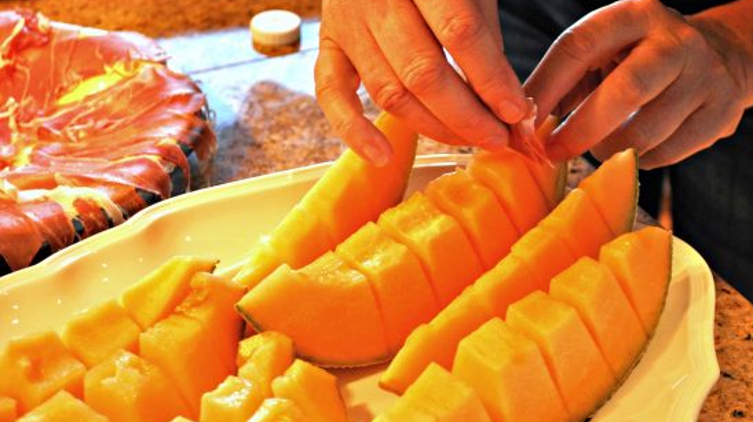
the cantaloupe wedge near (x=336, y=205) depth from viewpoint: 0.672 m
